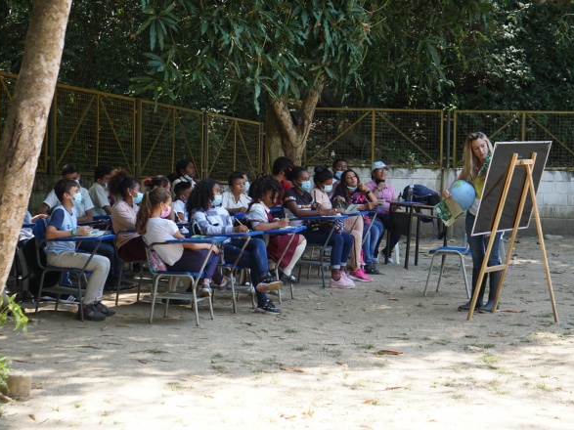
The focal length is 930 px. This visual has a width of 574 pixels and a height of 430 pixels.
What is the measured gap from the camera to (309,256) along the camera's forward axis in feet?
41.7

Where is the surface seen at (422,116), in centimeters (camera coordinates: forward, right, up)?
(1915, 280, 202)

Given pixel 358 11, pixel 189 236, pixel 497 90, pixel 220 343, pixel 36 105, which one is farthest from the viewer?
pixel 497 90

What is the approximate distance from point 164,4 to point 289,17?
64.2 inches

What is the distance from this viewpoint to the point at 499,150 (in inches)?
325

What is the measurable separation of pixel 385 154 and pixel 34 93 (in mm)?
14282

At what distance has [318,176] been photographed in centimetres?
1131

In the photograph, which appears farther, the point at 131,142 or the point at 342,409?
the point at 131,142

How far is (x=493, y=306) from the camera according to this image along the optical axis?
8.92m

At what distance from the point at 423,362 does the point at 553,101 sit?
1577cm

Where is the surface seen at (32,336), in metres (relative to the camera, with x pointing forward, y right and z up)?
(7.26, -1.99, -0.95)

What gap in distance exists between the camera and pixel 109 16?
1648 centimetres

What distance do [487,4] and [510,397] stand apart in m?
8.00

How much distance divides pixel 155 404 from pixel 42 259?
340cm

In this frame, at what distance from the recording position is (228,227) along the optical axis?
29.2ft

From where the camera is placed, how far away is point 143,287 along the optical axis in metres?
10.6

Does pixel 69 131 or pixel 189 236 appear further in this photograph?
pixel 69 131

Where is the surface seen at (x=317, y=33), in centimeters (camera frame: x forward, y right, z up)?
(1040, 34, 203)

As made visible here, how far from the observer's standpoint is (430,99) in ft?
69.1

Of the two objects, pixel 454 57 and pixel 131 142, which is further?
pixel 454 57

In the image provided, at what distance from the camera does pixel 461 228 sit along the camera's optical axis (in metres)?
19.2

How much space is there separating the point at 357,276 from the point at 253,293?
107 inches

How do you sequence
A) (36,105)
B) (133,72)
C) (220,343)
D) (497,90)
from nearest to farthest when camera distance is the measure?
(36,105), (220,343), (133,72), (497,90)
